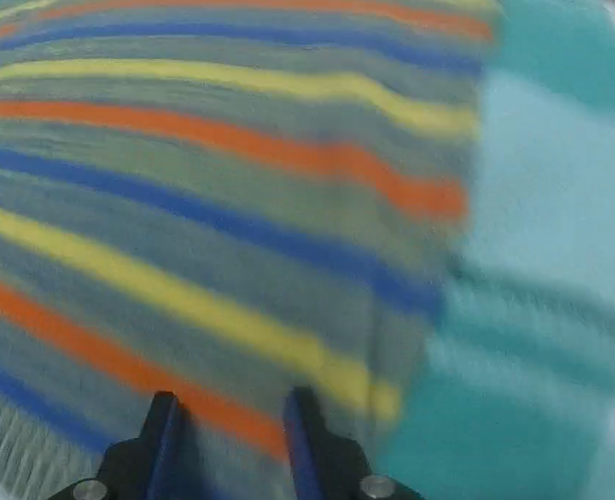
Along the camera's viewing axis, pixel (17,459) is 10.0 centimetres out.
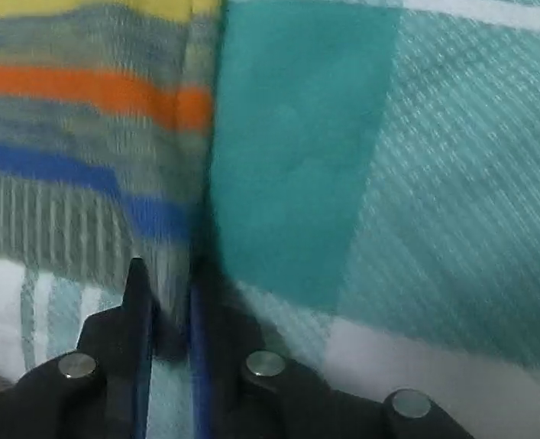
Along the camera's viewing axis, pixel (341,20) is 9.5 centimetres out.
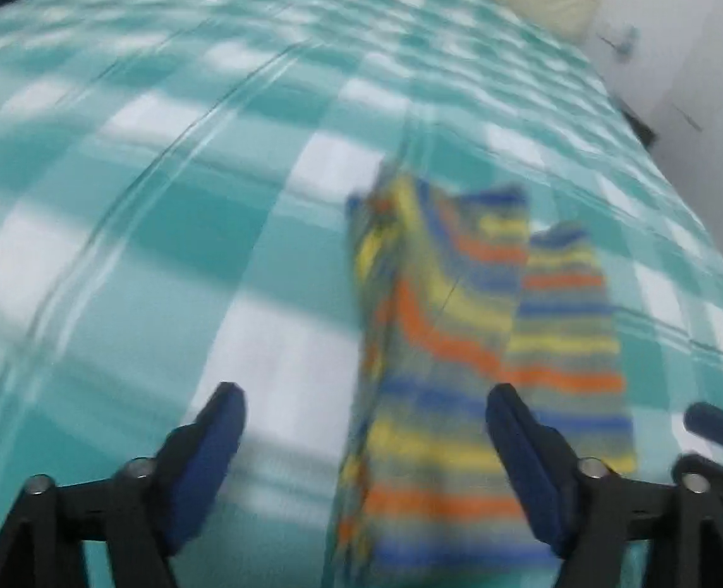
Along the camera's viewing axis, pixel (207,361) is 16.9 centimetres out.
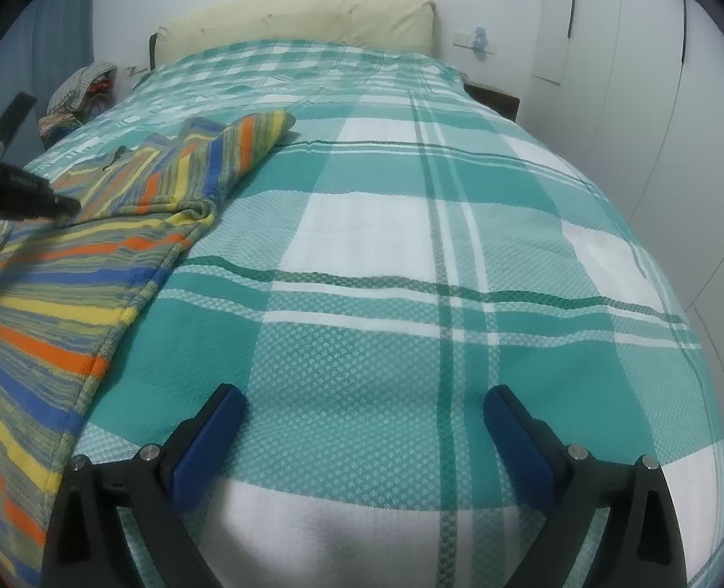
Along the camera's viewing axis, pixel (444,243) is 15.1 centimetres out.
